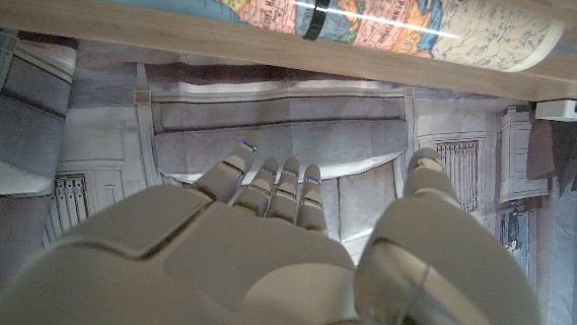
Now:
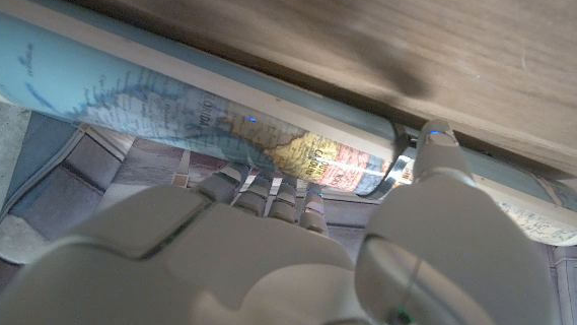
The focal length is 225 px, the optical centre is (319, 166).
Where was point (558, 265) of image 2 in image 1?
[504, 130]
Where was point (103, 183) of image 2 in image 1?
[59, 108]
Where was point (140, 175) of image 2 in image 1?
[97, 96]
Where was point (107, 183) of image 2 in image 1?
[64, 107]
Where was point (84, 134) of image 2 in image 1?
[13, 57]
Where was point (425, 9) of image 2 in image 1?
out of view
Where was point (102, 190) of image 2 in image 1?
[61, 116]
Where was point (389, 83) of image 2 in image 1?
out of view
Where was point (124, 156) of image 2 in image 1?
[71, 78]
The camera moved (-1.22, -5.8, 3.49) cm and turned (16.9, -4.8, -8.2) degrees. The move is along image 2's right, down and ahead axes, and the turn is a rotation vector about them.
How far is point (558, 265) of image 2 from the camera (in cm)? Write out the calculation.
Match in image 1: (504, 130)
Lens distortion: small, but non-square pixels can throw off triangulation
Depth by eye ≈ 57.7 cm
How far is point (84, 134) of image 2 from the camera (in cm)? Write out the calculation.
Match in image 1: (13, 57)
Lens distortion: small, but non-square pixels can throw off triangulation
Depth by eye ≈ 41.8 cm
